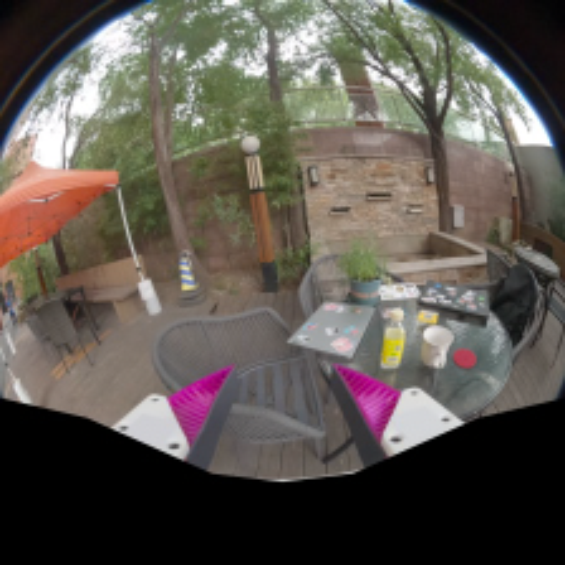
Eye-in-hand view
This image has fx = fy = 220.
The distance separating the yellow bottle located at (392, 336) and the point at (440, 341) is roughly 179 mm.
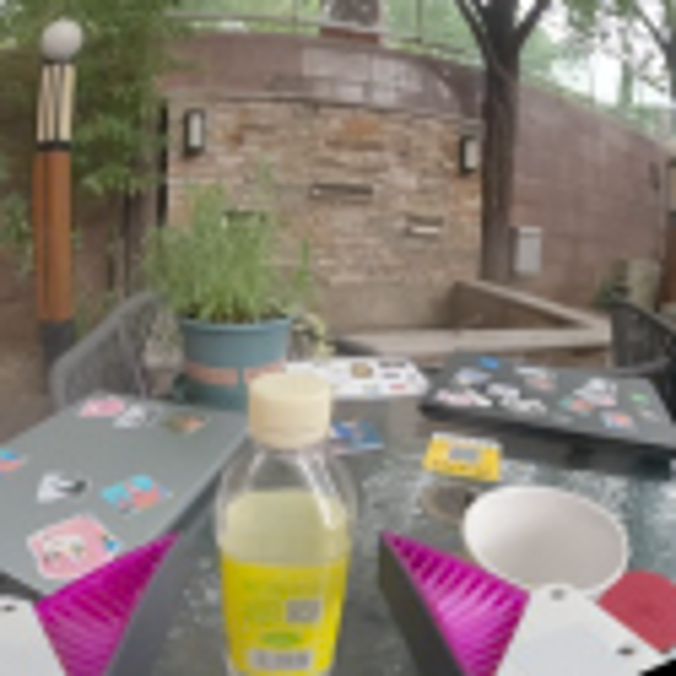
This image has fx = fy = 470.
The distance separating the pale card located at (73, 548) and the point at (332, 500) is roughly 208 mm.
